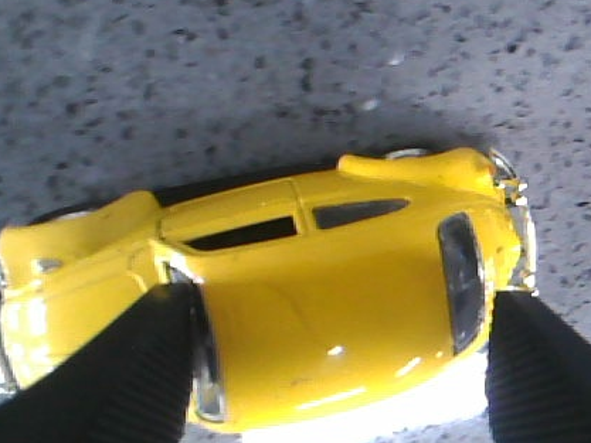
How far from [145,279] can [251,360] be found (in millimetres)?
23

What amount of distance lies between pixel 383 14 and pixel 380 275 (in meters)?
0.060

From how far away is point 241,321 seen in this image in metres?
0.112

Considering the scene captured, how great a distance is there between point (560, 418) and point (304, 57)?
89 mm

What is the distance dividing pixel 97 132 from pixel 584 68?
0.349 ft

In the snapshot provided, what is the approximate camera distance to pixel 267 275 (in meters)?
0.113

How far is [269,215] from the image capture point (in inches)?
4.76

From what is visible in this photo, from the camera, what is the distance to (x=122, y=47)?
0.455 ft

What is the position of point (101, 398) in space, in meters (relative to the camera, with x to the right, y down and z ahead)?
(-0.021, 0.019, 0.081)

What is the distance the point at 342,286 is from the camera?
0.372 ft

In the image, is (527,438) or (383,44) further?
(383,44)

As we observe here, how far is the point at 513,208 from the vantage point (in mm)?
155

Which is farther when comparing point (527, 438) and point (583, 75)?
point (583, 75)

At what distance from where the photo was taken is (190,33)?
0.140 meters

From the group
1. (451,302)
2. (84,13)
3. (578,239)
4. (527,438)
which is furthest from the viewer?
(578,239)

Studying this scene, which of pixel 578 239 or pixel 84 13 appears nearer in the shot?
pixel 84 13

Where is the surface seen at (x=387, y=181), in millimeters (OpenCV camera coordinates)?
(17, -7, 128)

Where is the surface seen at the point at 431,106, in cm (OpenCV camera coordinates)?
(3.0, -2.5, 15.0)

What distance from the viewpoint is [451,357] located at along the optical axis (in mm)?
115

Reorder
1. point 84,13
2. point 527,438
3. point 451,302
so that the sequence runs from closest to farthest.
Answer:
point 527,438 < point 451,302 < point 84,13

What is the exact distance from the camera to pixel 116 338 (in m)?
0.095

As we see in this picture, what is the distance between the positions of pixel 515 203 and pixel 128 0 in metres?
0.092

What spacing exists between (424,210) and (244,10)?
0.184 ft
